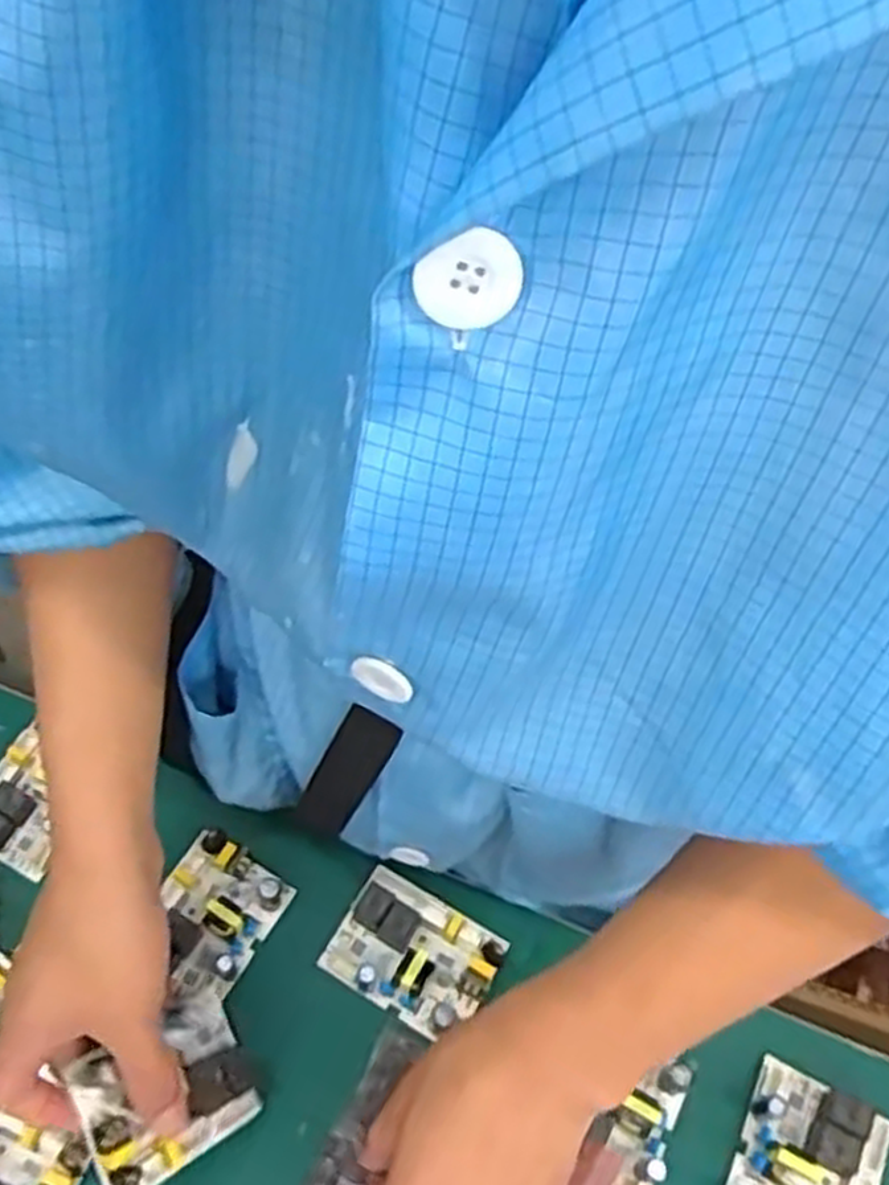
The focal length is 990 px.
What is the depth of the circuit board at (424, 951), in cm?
50.6
